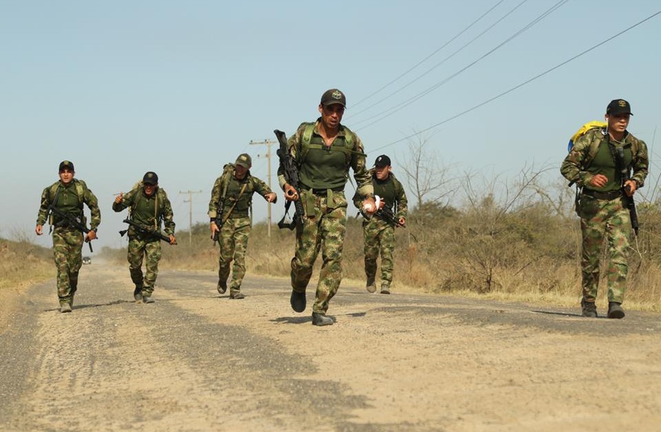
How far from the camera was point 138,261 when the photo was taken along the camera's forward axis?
12.6m

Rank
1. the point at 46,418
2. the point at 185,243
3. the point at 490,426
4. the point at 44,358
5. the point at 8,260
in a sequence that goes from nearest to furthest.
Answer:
the point at 490,426 → the point at 46,418 → the point at 44,358 → the point at 8,260 → the point at 185,243

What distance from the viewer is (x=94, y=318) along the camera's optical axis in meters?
10.4

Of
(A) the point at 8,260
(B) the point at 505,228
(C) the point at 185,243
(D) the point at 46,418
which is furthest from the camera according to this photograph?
(C) the point at 185,243

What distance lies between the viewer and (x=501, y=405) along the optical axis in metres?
4.10

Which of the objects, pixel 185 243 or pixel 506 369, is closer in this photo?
pixel 506 369

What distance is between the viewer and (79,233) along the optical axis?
11.9 metres

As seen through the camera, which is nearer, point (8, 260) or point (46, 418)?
point (46, 418)

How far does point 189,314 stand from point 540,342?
553 centimetres

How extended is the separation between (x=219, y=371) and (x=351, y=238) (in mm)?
23506

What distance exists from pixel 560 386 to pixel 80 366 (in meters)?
3.85

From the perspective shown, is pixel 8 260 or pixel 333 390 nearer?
pixel 333 390

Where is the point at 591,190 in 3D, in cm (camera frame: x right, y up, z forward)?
(271, 26, 827)

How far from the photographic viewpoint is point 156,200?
12672 millimetres

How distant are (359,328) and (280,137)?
84.4 inches

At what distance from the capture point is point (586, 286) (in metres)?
8.45

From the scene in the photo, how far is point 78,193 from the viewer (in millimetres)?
11906

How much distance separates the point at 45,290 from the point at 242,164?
9076mm

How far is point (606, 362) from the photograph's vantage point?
194 inches

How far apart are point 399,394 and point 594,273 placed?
464 centimetres

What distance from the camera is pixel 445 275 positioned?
1576 cm

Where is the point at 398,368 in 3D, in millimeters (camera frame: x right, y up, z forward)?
(442, -993, 5188)

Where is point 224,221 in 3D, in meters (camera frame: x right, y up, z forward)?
(-1.74, -0.09, 13.01)
